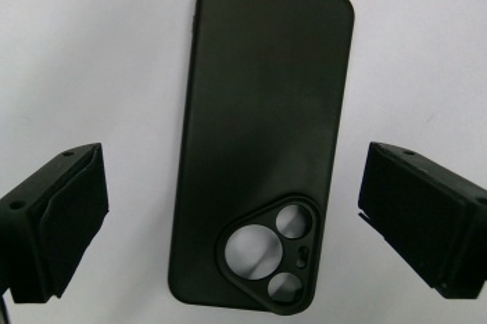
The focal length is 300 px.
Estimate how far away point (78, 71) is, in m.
0.155
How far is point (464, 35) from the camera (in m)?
0.155
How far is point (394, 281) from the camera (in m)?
0.166
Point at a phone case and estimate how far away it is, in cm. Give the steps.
Position in the image: (272, 36)
Opposite edges: (182, 139), (333, 156)
Size in the image = √((333 − 182)² + (156 − 139)²) = 152 px
Physical size ≈ 7.6 cm
Depth = focal length × physical size ÷ size in the image = 300 × 7.6 ÷ 152 = 15.0 cm
